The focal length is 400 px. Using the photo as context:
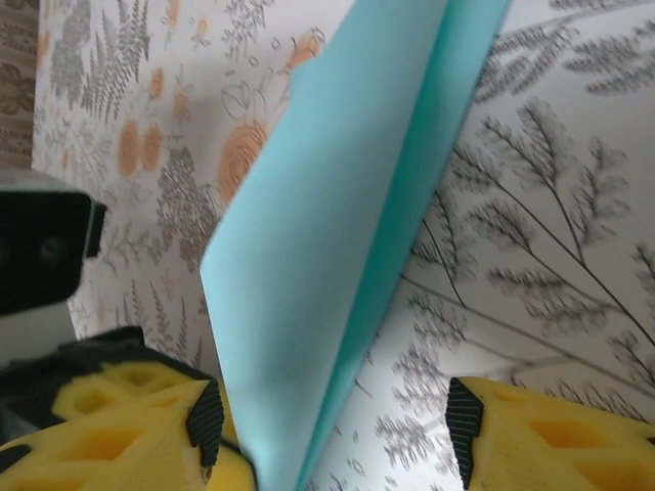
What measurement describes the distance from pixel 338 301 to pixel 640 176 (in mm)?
74

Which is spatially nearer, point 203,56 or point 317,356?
point 317,356

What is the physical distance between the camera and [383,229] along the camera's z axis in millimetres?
118

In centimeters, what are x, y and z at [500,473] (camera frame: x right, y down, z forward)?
(2.9, 3.9, 6.8)

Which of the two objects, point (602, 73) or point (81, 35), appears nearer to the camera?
point (602, 73)

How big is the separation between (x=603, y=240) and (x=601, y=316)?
16 millimetres

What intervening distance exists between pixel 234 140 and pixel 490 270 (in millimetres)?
131

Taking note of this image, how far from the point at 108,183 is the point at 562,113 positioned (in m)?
0.312

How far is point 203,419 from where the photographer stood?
8.2cm

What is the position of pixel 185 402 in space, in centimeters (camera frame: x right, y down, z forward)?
(-2.8, 3.1, 7.8)

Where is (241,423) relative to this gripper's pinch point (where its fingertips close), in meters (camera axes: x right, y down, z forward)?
(-0.026, 0.014, 0.016)

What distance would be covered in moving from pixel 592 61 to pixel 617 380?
0.224 ft

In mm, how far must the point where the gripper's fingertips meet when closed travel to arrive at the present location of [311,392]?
25

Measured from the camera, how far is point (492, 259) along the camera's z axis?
101 mm

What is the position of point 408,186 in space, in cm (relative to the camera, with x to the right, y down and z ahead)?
(2.2, -1.7, 11.4)

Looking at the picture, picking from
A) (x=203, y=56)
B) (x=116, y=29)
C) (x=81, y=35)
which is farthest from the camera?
(x=81, y=35)

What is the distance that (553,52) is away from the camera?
0.301 feet

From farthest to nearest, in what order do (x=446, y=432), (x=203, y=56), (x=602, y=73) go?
(x=203, y=56) > (x=446, y=432) > (x=602, y=73)

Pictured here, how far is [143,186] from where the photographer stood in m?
0.258

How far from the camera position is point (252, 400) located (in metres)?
0.109

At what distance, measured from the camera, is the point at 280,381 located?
0.110 m

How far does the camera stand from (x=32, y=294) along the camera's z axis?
0.428 ft

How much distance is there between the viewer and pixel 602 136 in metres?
0.085

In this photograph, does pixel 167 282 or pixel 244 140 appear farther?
pixel 167 282

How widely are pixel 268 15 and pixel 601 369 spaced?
17.2 centimetres

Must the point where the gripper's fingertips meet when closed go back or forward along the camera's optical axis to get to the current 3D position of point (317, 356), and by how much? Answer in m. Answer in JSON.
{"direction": "forward", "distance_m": 0.020}

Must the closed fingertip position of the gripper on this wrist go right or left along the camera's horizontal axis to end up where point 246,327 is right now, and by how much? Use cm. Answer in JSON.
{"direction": "left", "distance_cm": 2.3}
